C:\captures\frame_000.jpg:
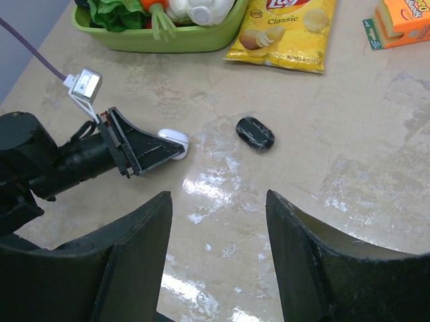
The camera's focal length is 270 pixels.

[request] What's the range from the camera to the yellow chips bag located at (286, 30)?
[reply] It's 0.445 m away.
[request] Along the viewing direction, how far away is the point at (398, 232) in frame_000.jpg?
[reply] 0.332 m or so.
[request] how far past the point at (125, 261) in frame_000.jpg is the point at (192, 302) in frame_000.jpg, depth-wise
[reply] Around 0.283 m, I think.
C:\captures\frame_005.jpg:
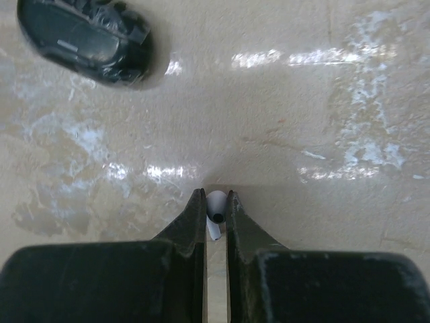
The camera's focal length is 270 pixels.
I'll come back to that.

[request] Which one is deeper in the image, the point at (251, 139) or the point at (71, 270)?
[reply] The point at (251, 139) lies farther out.
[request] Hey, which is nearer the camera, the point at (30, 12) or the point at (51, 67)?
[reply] The closer one is the point at (30, 12).
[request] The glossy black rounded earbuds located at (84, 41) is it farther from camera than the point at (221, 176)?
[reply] nope
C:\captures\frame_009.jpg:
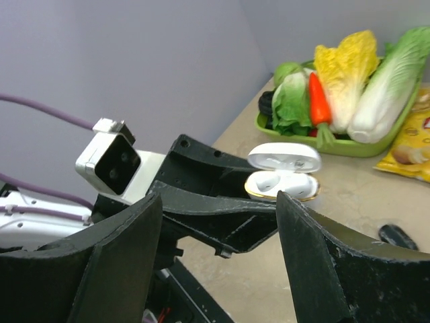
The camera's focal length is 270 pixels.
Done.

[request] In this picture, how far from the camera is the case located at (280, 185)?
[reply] About 0.186 m.
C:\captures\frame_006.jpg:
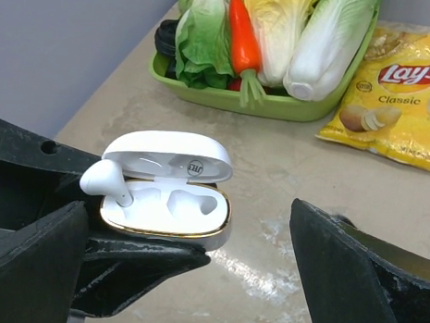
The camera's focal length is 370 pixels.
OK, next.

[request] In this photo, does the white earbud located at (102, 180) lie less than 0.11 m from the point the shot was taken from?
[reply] nope
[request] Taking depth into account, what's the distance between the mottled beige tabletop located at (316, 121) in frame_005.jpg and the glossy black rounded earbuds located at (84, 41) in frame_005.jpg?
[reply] ~0.116 m
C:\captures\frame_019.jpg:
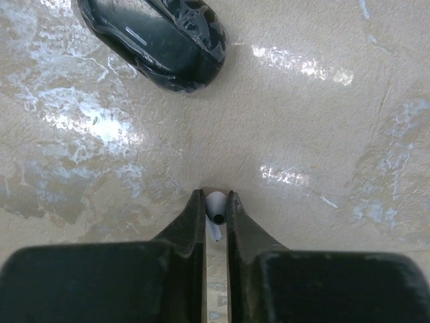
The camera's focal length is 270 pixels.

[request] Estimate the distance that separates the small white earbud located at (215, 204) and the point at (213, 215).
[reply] That's roughly 0.006 m.
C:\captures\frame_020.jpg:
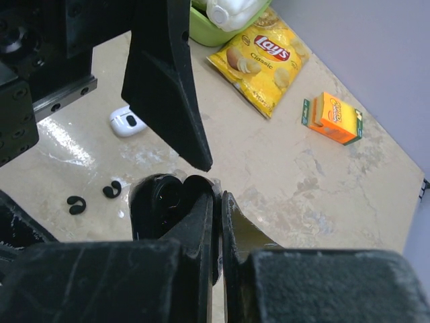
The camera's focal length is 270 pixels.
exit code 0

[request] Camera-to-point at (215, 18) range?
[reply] 0.425 m from the camera.
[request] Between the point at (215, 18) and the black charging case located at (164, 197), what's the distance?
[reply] Straight line: 0.387 m.
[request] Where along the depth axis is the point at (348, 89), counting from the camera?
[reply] Depth: 0.684 m.
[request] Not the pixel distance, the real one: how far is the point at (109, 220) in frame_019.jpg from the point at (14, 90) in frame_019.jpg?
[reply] Just about 0.085 m.
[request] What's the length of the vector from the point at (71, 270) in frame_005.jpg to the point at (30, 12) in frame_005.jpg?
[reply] The distance is about 0.137 m.
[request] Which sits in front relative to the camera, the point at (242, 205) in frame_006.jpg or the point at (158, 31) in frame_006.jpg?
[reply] The point at (242, 205) in frame_006.jpg, I think.
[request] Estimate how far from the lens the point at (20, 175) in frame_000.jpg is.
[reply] The depth is 0.312 m.
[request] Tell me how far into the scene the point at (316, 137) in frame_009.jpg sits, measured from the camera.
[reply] The point at (316, 137) in frame_009.jpg sits about 0.589 m away.
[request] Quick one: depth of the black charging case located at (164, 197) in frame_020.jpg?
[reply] Close to 0.134 m.
